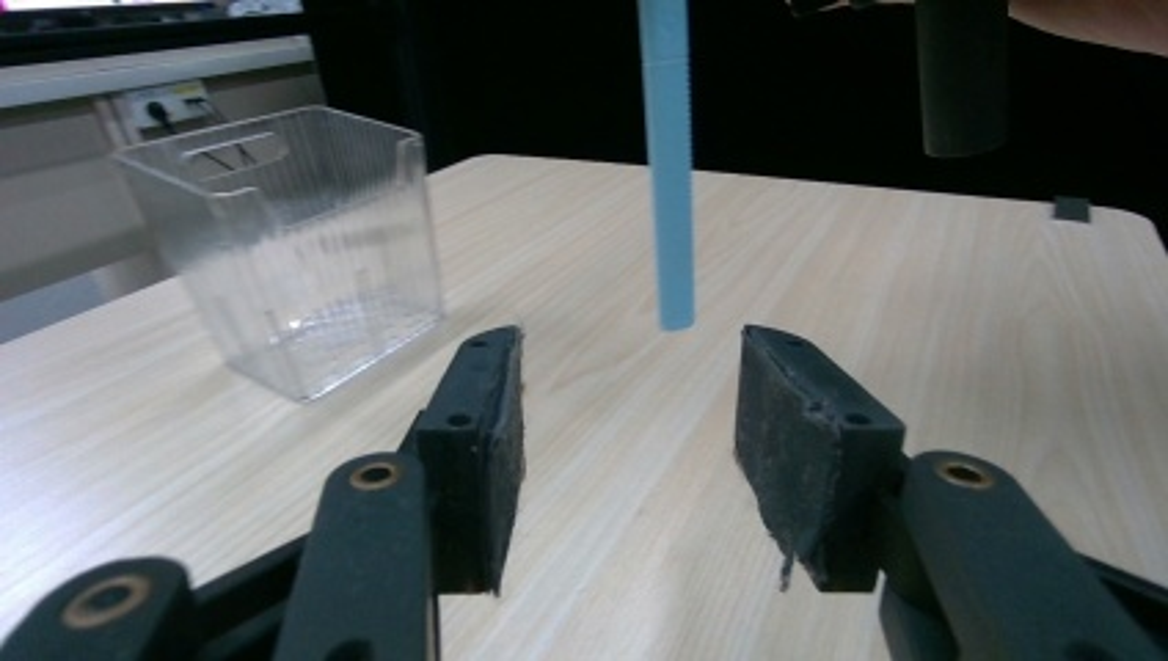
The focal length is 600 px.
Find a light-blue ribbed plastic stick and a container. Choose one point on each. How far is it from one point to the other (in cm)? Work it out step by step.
Light-blue ribbed plastic stick: pixel (670, 296), depth ≈ 18.5 cm
Container: pixel (276, 260), depth ≈ 25.3 cm
Offset across the image ≈ 15.9 cm
Depth offset = 25.3 - 18.5 = 6.8 cm
Total distance = √(offset across the image² + depth offset²) = √(15.9² + 6.8²) = 17.3 cm
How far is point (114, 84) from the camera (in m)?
1.23
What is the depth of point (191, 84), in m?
1.33
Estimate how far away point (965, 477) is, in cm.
6.6
